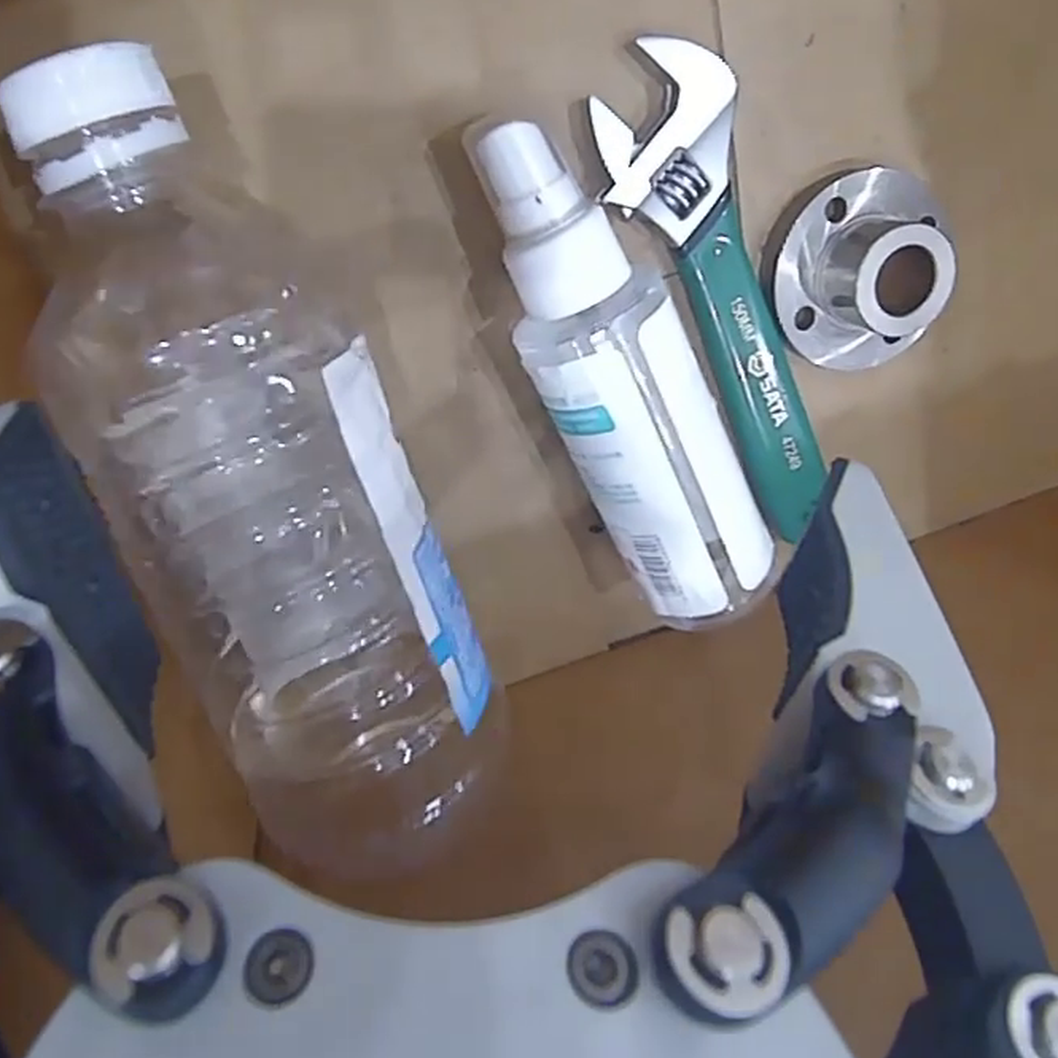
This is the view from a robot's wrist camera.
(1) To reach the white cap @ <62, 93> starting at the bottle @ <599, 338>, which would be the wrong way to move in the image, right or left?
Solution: right
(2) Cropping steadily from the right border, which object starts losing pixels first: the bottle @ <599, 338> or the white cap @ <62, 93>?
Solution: the bottle
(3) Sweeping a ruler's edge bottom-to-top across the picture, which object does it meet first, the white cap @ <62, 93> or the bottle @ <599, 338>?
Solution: the bottle
